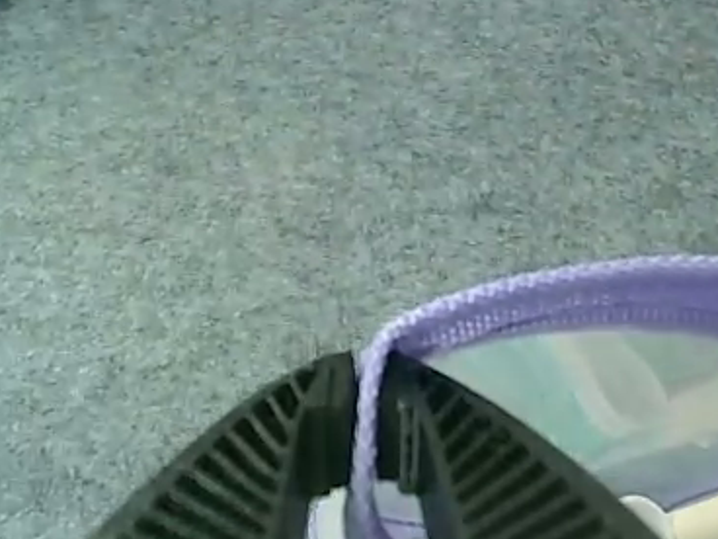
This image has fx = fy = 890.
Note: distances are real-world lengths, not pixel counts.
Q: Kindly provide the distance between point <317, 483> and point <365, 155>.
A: 28.7cm
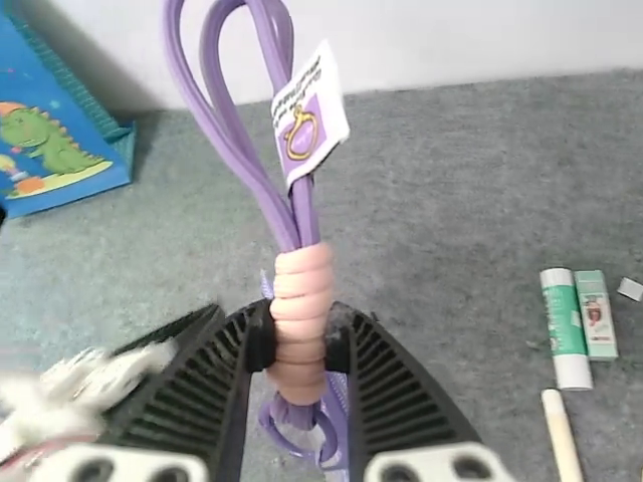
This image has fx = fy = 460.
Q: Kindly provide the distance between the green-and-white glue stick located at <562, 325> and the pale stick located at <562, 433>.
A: 6.6cm
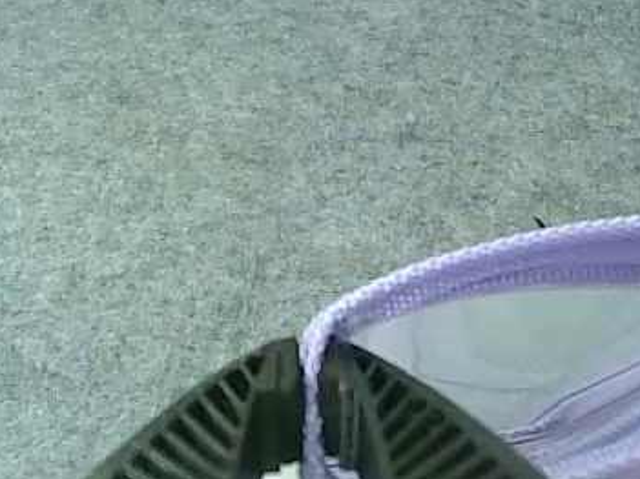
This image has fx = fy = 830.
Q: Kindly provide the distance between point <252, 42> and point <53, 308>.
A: 16.6cm
